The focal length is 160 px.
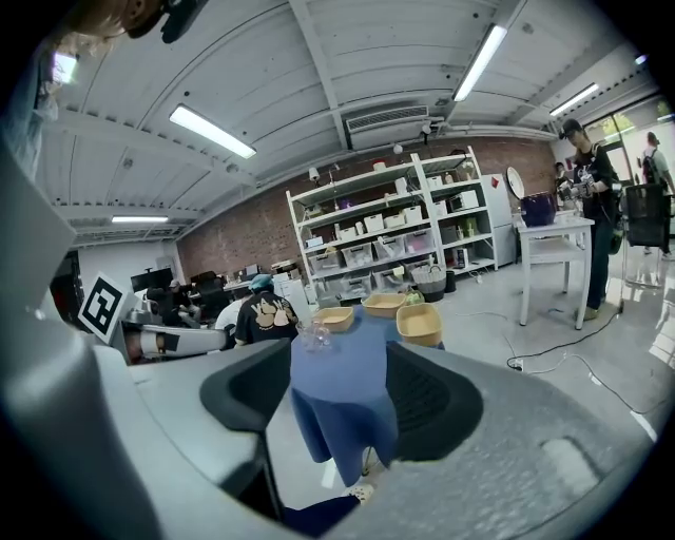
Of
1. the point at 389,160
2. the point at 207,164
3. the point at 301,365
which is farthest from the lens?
the point at 389,160

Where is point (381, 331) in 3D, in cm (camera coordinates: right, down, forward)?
(13.8, 21.2, 47.8)

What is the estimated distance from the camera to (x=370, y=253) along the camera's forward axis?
2128 millimetres

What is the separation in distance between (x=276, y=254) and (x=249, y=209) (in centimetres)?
122.4

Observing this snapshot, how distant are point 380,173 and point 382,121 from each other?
0.803 meters

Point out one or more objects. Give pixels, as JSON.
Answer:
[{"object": "white table", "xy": [555, 227]}]

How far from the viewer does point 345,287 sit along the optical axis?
2.196 m

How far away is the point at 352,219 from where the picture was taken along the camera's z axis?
8.918 ft

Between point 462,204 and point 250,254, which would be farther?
point 250,254

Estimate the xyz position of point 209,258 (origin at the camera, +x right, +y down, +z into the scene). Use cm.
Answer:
(-340.6, -16.5, 357.8)

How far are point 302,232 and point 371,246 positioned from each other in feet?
4.597

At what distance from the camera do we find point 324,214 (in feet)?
7.958

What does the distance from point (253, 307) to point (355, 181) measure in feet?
6.863

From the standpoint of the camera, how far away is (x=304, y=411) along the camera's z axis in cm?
34.0

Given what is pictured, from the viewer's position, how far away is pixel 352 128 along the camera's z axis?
6.159ft

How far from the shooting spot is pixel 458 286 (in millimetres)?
1924

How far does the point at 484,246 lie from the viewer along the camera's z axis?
6.841 feet

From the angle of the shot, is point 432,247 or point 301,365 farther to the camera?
point 432,247
